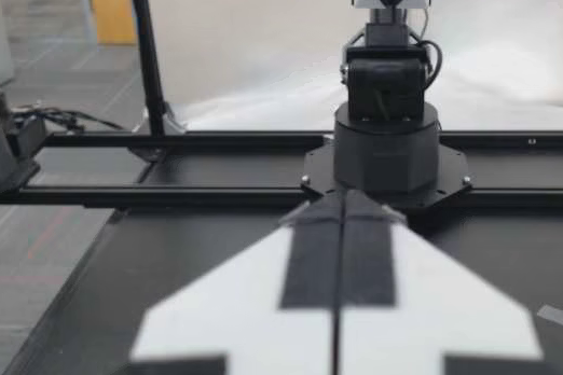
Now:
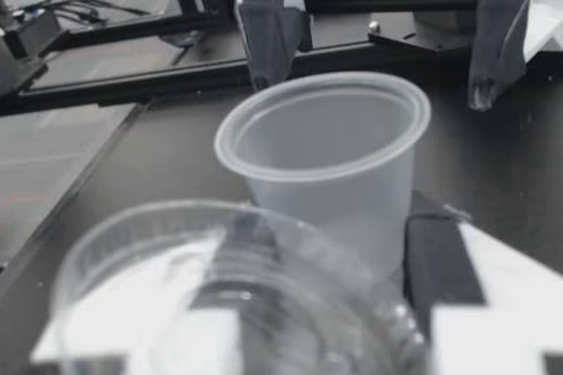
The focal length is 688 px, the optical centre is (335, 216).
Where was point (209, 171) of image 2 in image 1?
[182, 277]
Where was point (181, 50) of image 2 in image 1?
[148, 164]
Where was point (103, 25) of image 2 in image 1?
[81, 132]
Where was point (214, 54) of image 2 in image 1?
[176, 174]
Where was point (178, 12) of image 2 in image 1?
[148, 132]
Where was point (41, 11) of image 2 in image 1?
[33, 117]
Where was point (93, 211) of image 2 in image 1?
[95, 299]
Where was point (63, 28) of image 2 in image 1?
[48, 132]
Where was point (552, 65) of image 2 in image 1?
[425, 224]
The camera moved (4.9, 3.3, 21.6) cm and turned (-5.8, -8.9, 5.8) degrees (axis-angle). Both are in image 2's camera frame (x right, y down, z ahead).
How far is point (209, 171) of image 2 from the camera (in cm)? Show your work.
Match in image 1: (182, 277)
Lens distortion: small
Corrected for the turn = (182, 277) rotated by (5.8, 8.9, -5.8) degrees = (295, 216)
Shift in x = 295 - 209 = 86 px
Pixels from centre = 295 - 335 = -40 px
Depth = (focal length × move right - pixels from centre × move ahead) / shift = (688 × 4.9 - (-40) × 21.6) / 86 = (3371.2 - (-864)) / 86 = 4235.2 / 86 = 49.2 cm
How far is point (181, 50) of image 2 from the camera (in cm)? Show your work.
Match in image 1: (148, 164)
Lens distortion: small
Corrected for the turn = (148, 164) rotated by (5.8, 8.9, -5.8) degrees = (250, 109)
Shift in x = 250 - 181 = 69 px
Pixels from centre = 250 - 335 = -85 px
Depth = (focal length × move right - pixels from centre × move ahead) / shift = (688 × 4.9 - (-85) × 21.6) / 69 = (3371.2 - (-1836)) / 69 = 5207.2 / 69 = 75.5 cm
